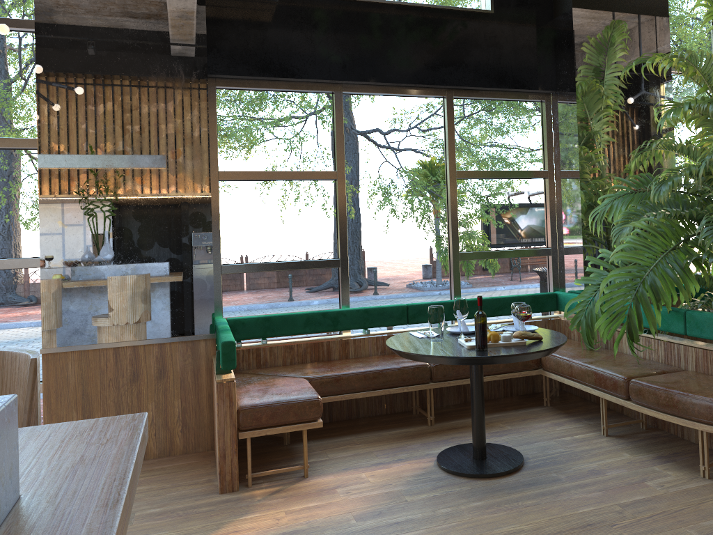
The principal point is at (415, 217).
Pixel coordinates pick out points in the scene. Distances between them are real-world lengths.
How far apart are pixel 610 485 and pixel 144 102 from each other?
369cm

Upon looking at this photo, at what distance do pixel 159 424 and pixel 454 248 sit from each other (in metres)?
2.57

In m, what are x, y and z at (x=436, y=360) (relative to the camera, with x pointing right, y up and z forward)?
(0.12, -0.77, 3.34)

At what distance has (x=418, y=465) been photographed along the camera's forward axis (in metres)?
3.75

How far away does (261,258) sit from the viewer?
187 inches

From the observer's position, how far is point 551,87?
5.51 metres

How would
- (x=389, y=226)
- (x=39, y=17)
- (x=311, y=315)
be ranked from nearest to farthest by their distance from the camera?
(x=39, y=17), (x=311, y=315), (x=389, y=226)

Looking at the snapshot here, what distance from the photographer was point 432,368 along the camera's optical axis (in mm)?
4473

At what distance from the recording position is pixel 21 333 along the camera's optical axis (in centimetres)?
420

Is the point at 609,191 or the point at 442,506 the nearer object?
the point at 442,506

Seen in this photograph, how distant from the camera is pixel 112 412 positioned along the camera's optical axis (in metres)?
3.97

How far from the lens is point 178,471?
12.5 feet

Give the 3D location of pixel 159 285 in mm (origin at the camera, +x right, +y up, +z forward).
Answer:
(-1693, -450, 4094)

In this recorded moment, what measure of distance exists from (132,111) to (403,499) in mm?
2949

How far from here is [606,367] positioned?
4.10m

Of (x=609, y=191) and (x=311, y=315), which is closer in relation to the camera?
(x=311, y=315)

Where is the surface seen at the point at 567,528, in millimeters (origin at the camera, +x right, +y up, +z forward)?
(714, -1456, 2902)

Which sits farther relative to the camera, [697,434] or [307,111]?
[307,111]

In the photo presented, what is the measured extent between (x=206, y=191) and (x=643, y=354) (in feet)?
10.7

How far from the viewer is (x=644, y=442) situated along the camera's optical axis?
157 inches

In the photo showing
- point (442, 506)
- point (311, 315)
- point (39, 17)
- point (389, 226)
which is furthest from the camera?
point (389, 226)

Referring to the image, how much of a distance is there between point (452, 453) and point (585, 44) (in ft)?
11.5

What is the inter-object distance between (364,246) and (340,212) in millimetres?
345
